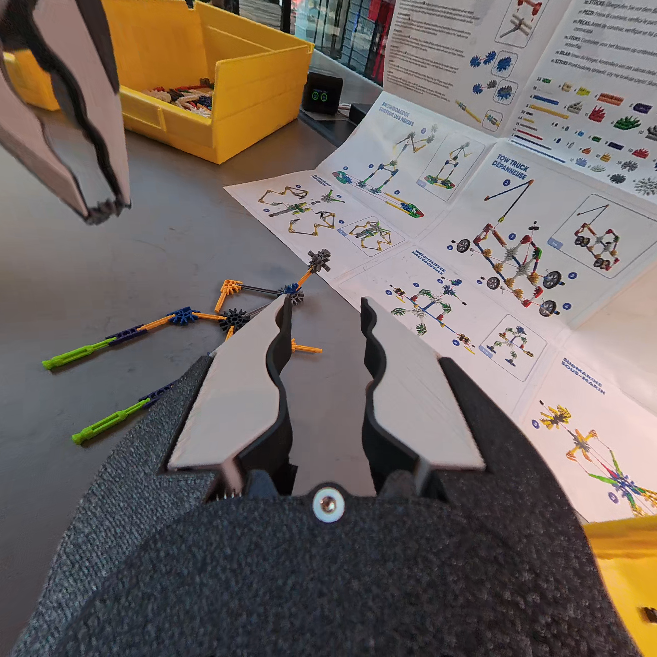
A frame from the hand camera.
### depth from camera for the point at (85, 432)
Looks like 145 millimeters.

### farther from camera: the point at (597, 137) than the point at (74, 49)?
Yep

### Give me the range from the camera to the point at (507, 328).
It's about 278 millimeters away.

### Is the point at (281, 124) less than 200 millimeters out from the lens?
Nope

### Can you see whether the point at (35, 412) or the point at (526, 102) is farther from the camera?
The point at (526, 102), by depth.

